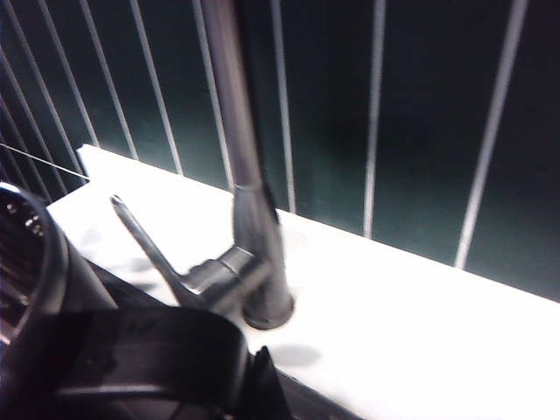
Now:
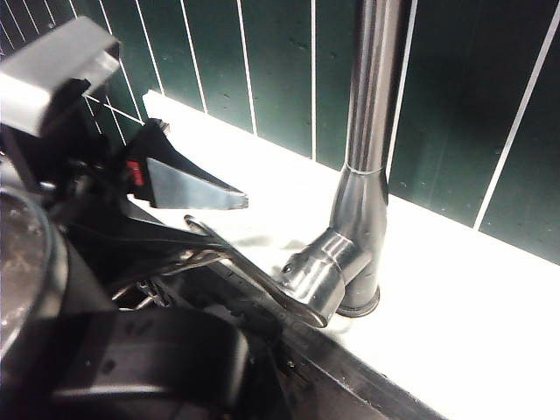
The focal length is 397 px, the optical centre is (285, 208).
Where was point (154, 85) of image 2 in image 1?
[89, 139]
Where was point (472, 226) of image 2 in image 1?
[364, 236]
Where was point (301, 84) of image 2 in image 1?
[209, 125]
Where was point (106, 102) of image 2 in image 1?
[49, 160]
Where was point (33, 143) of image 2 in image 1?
out of view
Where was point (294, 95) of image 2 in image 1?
[205, 136]
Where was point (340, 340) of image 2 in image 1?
hidden
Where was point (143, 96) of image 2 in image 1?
[78, 150]
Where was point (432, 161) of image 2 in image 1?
[323, 182]
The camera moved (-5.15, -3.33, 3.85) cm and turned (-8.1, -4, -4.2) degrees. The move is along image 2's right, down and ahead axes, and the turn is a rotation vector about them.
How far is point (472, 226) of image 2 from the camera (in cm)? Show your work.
Same point in image 1: (364, 236)
Lens distortion: small
With the camera's turn undone = (364, 236) rotated by (8.1, 4, 4.2) degrees = (393, 187)
Disparity in x = 393 − 472 = -79 px
Pixels from centre = 393 − 285 = 108 px
Depth = (focal length × move right − pixels from centre × move ahead) ÷ disparity = (397 × (-5.15) − 108 × 3.85) ÷ (-79) = (-2044.55 − 415.8) ÷ (-79) = -2460.35 ÷ (-79) = 31.1 cm
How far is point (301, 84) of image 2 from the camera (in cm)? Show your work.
Same point in image 1: (209, 125)
Lens distortion: small
With the camera's turn undone = (209, 125) rotated by (8.1, 4, 4.2) degrees = (243, 61)
Disparity in x = 243 − 301 = -58 px
Pixels from centre = 243 − 285 = -42 px
Depth = (focal length × move right − pixels from centre × move ahead) ÷ disparity = (397 × (-5.15) − (-42) × 3.85) ÷ (-58) = (-2044.55 − (-161.7)) ÷ (-58) = -1882.85 ÷ (-58) = 32.5 cm
